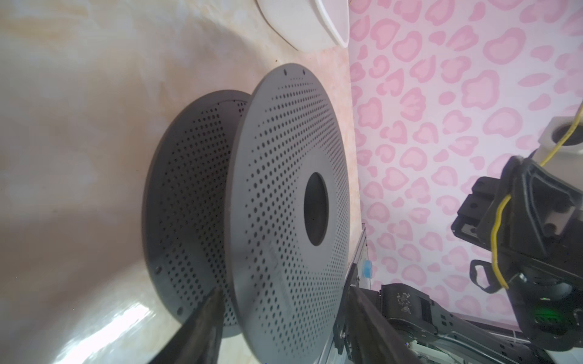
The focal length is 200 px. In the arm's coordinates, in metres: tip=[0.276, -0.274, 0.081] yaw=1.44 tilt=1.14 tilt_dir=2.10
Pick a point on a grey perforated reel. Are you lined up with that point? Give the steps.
Grey perforated reel: at (183, 219)
Where the gripper would land, going straight down: (267, 296)
Offset right in the image ≈ -0.003 m
Offset up in the image ≈ 0.033 m
Image right, in the arm's axes = (cos(yaw), sin(yaw)) = (cos(1.44), sin(1.44)) = (0.130, 0.991)
Image up, in the arm's axes = (-sin(yaw), cos(yaw)) = (-0.991, 0.130)
Move = offset right × image right + offset up × image up = -0.003 × (0.130, 0.991) + 0.033 × (-0.991, 0.130) = (-0.033, 0.001) m
Target = tip + move = (0.276, -0.274) + (-0.033, 0.001) = (0.243, -0.273) m
Length of the move = √((-0.033)² + 0.001²) = 0.033 m
Lined up (within 0.02 m)? 0.033 ≥ 0.02, so no
